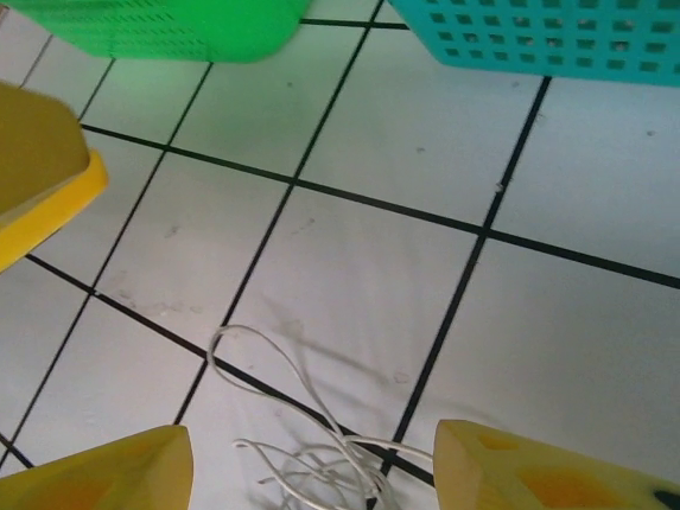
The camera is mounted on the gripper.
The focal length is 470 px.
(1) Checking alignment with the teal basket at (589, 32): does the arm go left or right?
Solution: Right.
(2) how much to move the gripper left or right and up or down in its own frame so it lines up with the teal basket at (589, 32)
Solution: 9.8 cm to the right, then 7.6 cm up.
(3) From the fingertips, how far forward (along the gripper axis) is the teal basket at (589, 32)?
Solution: 11.4 cm.
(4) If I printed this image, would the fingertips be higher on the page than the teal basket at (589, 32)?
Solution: No.
